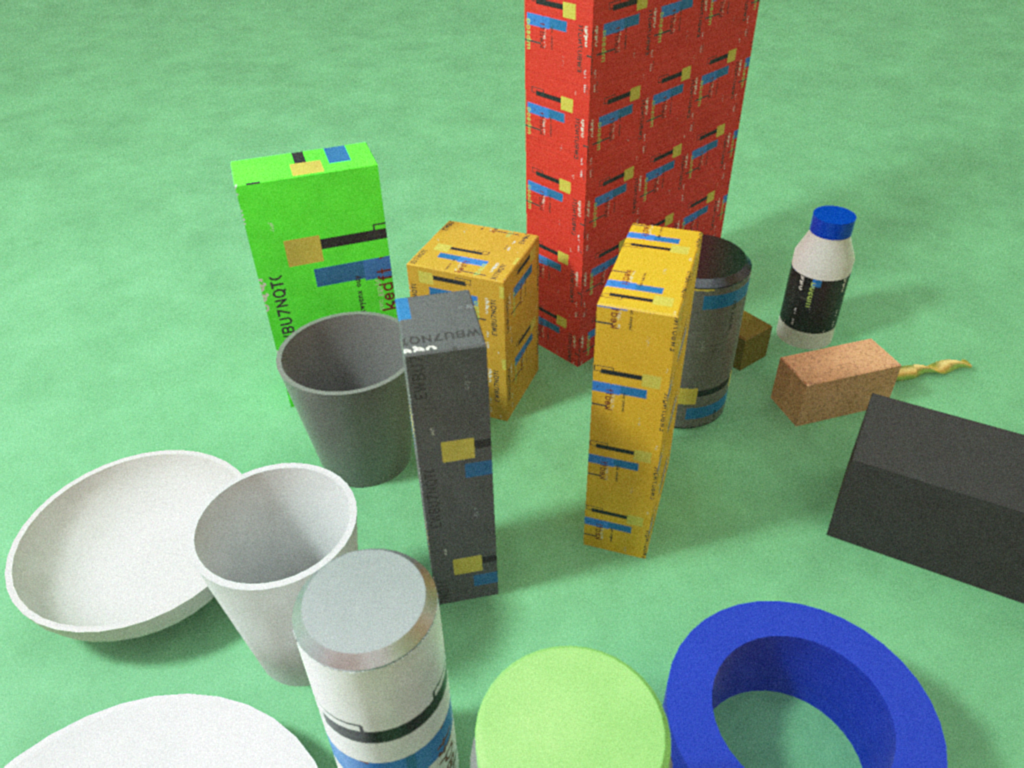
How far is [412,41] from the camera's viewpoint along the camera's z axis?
51.75 inches

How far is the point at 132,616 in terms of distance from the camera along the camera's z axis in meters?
0.436

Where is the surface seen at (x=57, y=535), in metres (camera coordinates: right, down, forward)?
(-0.265, 0.088, 0.459)

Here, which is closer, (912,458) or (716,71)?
(912,458)

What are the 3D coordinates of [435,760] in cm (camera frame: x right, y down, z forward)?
(-3.2, 15.7, 32.9)

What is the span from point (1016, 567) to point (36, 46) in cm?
155.9

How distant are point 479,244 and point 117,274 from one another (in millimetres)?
404

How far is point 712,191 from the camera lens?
2.087 feet

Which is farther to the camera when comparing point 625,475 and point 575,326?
point 575,326

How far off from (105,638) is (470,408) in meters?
0.221

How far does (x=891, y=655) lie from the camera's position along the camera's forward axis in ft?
1.183

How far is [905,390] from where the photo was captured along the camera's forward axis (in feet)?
1.911

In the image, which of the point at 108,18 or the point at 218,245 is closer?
the point at 218,245

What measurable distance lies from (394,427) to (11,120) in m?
0.911

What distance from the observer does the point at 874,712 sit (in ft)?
1.159

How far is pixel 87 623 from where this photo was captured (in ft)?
1.399

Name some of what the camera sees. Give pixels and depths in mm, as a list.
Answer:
- cup [354, 419]: 466 mm

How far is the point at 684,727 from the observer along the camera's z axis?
33.6 cm
